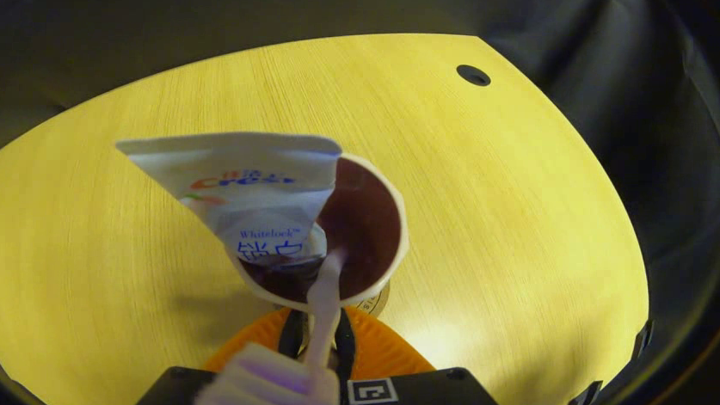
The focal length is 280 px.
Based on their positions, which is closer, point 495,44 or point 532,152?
point 532,152

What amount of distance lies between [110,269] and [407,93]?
14.68 inches

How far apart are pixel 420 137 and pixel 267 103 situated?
6.47 inches

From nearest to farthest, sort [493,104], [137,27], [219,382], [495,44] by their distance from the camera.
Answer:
[219,382], [137,27], [493,104], [495,44]

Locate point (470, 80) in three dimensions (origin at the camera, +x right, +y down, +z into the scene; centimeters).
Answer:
(16.0, -18.6, 32.6)

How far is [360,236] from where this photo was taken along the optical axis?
0.447ft

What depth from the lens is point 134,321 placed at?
0.150m

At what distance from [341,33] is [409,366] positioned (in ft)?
1.365

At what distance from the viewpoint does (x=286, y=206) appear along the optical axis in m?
0.077

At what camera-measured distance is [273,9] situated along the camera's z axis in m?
0.239

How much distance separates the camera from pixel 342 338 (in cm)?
10.2

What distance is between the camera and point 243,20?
23.7cm

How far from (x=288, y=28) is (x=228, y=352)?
14.94 inches

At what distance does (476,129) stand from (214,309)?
1.057 feet

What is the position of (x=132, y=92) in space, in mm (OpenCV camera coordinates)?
(-305, -170, 252)

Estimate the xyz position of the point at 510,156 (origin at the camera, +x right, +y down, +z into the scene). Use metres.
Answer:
(0.170, -0.054, 0.273)

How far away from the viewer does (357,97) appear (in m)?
0.280

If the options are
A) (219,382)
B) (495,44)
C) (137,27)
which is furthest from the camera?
(495,44)

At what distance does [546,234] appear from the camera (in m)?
0.237

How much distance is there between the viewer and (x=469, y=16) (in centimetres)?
33.1

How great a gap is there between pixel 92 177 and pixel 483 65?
55.9 cm

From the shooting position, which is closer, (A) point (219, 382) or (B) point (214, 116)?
(A) point (219, 382)

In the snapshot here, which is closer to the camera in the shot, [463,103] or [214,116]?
[214,116]
